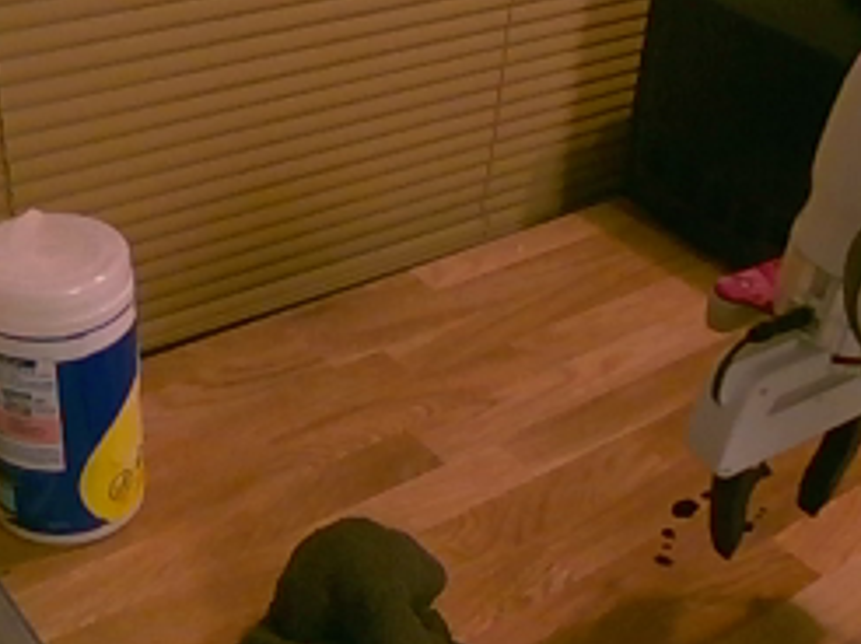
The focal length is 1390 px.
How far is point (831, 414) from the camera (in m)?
0.848
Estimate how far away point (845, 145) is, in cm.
73.8
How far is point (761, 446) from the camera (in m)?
0.816
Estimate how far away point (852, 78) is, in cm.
73.6
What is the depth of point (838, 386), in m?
0.834
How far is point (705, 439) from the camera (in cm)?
80.3
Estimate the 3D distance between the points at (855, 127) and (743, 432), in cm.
18.2
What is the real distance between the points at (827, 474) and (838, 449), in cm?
2.2
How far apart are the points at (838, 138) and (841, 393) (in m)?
0.174
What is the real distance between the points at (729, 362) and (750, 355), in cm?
1.6
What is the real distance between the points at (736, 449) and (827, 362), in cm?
7.4
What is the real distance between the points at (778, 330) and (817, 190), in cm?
8.1
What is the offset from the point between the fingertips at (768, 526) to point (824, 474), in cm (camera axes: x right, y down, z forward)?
3.7, -3.5, 0.0
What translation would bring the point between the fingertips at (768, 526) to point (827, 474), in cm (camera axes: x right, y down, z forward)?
3.9, -3.5, -0.2
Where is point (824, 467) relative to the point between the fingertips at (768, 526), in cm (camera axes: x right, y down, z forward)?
3.7, -4.0, -0.1
